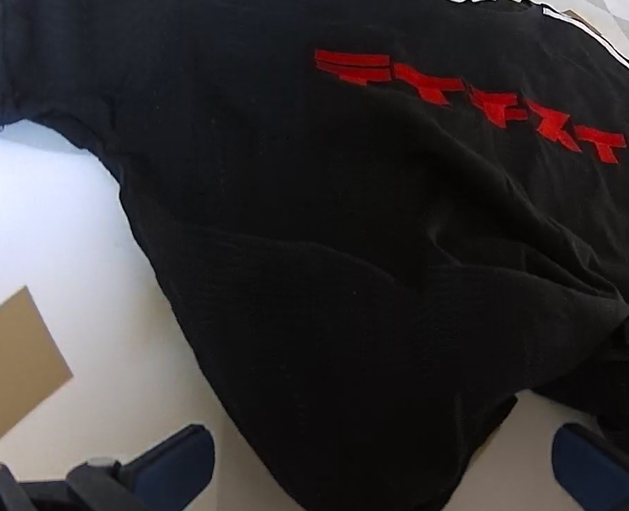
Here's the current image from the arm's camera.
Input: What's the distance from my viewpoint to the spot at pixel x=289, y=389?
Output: 18.7 centimeters.
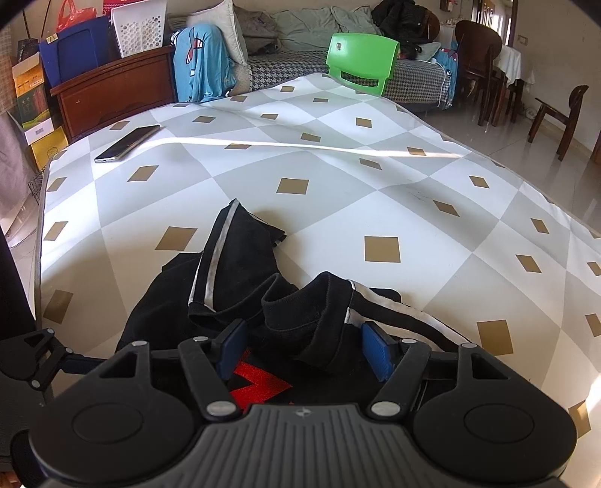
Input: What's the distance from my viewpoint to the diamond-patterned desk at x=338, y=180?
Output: 42.5 centimeters.
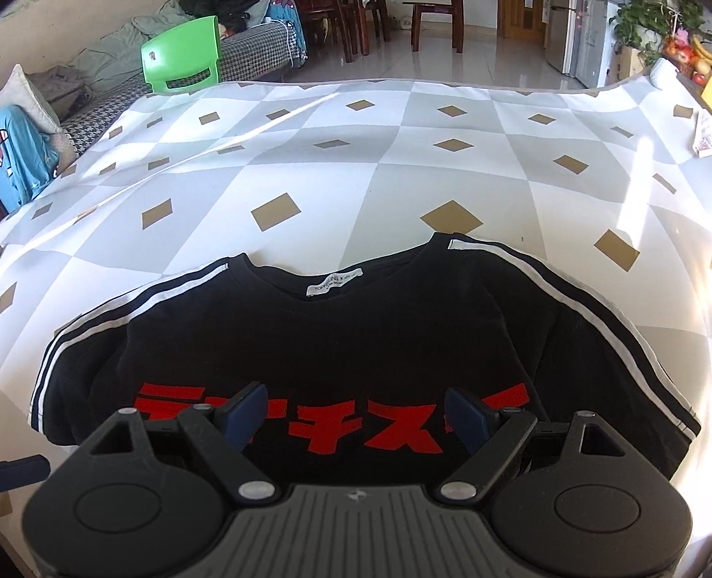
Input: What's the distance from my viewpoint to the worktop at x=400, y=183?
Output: 33.9 centimeters.
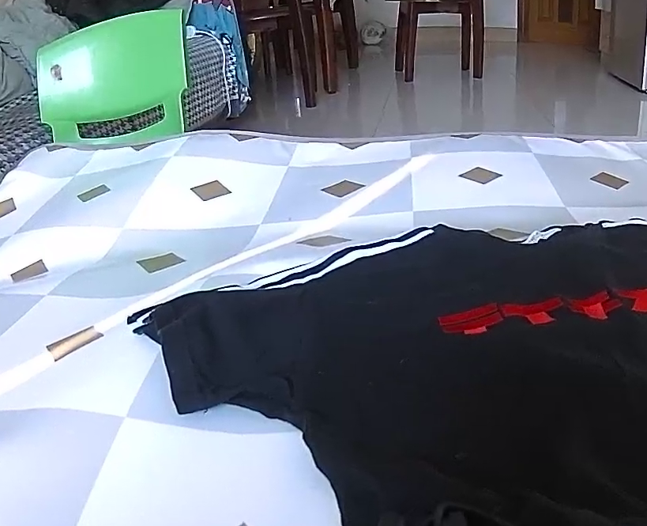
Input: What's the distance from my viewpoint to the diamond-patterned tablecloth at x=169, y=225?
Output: 71.5 centimeters.
